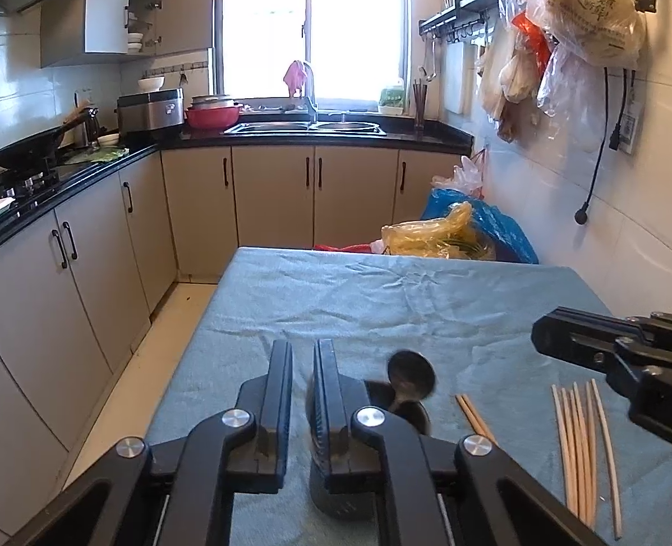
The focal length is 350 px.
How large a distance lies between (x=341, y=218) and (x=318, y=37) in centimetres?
112.4

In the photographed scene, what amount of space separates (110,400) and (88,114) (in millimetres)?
1030

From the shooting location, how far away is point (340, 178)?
4.849ft

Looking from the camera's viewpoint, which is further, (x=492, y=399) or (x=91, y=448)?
(x=91, y=448)

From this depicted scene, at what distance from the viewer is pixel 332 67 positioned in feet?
5.816

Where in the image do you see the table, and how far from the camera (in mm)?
(419,301), 513 mm

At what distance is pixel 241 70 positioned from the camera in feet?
5.880

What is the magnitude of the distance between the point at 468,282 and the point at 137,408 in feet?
3.810

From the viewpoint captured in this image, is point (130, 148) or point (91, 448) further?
point (130, 148)

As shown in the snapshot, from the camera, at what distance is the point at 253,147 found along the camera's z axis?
139.7 centimetres

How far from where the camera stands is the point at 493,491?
55 mm

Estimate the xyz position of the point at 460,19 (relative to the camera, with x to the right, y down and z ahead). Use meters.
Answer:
(0.584, -1.098, 1.146)

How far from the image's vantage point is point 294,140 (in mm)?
1388

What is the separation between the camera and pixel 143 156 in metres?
1.228

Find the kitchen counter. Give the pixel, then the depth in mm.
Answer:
(27, 216), 622 mm

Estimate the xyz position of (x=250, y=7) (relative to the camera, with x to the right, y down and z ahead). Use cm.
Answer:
(-47.8, -161.0, 158.2)

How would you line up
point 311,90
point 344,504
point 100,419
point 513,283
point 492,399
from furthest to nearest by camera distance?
point 311,90 > point 100,419 > point 513,283 > point 492,399 > point 344,504

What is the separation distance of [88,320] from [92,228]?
31.4 centimetres

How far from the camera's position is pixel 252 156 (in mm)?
1419
